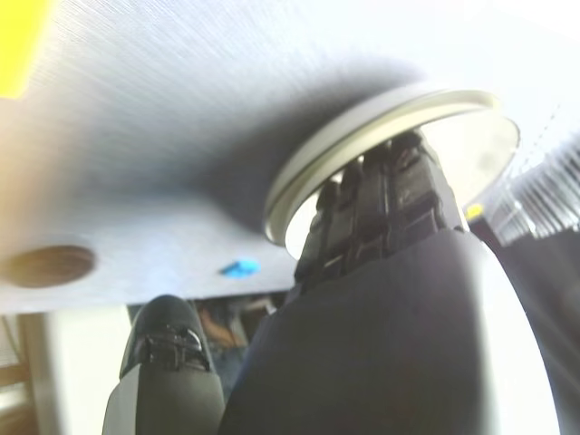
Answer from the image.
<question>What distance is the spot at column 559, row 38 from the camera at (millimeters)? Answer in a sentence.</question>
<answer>The z-distance from the camera to the spot at column 559, row 38 is 197 millimeters.</answer>
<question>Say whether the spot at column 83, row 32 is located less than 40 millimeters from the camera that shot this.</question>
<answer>Nope</answer>
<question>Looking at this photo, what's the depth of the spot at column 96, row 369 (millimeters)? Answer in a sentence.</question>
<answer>Relative to the camera, the spot at column 96, row 369 sits at a depth of 462 millimeters.</answer>
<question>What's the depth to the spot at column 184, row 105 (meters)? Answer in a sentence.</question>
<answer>From the viewpoint of this photo, the spot at column 184, row 105 is 0.125 meters away.</answer>
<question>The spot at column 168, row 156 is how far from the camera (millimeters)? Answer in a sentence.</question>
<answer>The distance between the lens and the spot at column 168, row 156 is 147 millimeters.</answer>
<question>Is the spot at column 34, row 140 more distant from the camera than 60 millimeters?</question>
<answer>Yep</answer>
